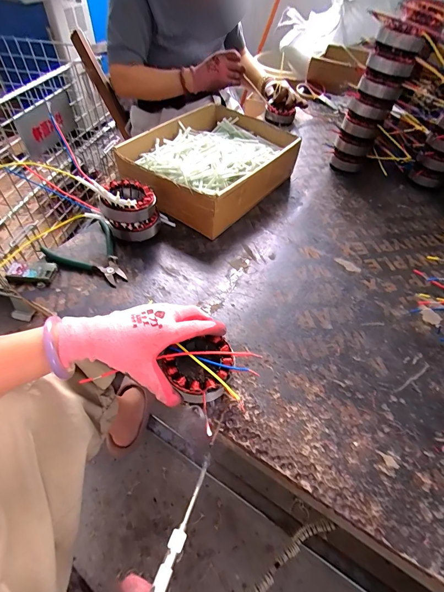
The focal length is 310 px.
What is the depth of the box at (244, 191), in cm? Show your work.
Edge pixels: (114, 156), (301, 140)
True span: about 39.9 cm
Span in the image = sqrt((301 - 114)^2 + (156 - 140)^2) = 188 px
Depth = focal length * true span / span in the image = 310 * 39.9 / 188 = 65.8 cm
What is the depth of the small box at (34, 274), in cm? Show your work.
Edge pixels: (6, 271), (56, 273)
True span: about 7.9 cm
Span in the image = sqrt((56 - 6)^2 + (273 - 271)^2) = 50 px
Depth = focal length * true span / span in the image = 310 * 7.9 / 50 = 49.0 cm
